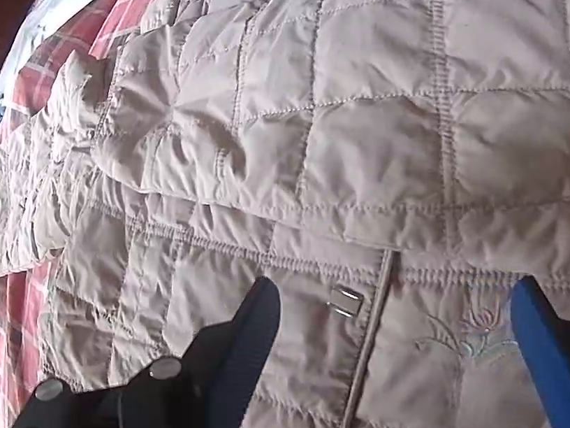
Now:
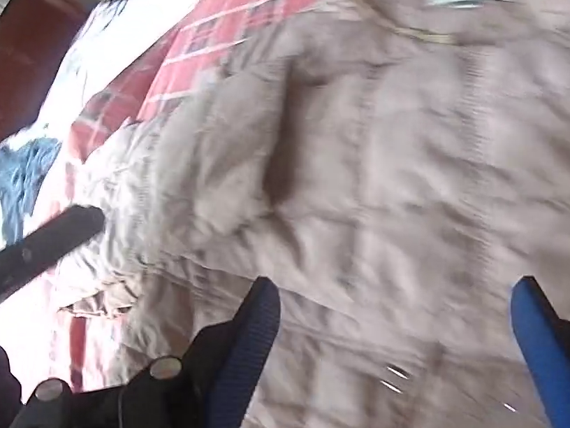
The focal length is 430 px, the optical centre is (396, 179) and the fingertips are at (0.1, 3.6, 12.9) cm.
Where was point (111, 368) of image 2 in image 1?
[42, 316]
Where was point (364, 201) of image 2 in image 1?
[314, 99]
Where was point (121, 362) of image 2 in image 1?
[52, 306]
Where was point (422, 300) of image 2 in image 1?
[378, 202]
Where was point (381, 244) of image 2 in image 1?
[332, 143]
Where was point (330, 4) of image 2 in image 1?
out of view
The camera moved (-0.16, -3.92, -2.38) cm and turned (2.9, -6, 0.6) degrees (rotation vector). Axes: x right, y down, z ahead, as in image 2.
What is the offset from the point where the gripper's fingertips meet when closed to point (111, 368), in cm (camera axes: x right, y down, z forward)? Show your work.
Match in image 1: (42, 316)
Lens distortion: too large to triangulate
Depth by eye ≈ 24.4 cm
Right of the camera ≈ -21.2 cm
Down from the camera ≈ 14.1 cm
Offset = (right, down, depth) - fingertips = (-21.2, 14.1, 24.4) - (0.1, 3.6, 12.9) = (-21.3, 10.5, 11.5) cm
Is that point where the fingertips would close? no
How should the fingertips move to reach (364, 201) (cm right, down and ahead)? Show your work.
Match in image 1: (314, 99)
Lens distortion: small
Corrected for the turn = (314, 99) rotated by (-2.9, 6, -0.6) degrees = (360, 123)
Parallax in y = 123 - 201 = -78 px
Pixels from centre = 123 - 179 = -56 px
Depth = (focal length × move down - pixels from centre × move ahead) / parallax = (430 × (-3.92) - (-56) × (-2.38)) / (-78) = (-1685.6 - 133.28) / (-78) = -1818.88 / (-78) = 23.3 cm
Right of the camera = (x - centre x) × depth / focal length = (364 - 396) × 23.3 / 430 = -1.7 cm
Down from the camera = (y - centre y) × depth / focal length = (201 - 179) × 23.3 / 430 = 1.2 cm
Offset = (right, down, depth) - fingertips = (-1.7, 1.2, 23.3) - (0.1, 3.6, 12.9) = (-1.8, -2.4, 10.4) cm
Is that point where the fingertips would close? no
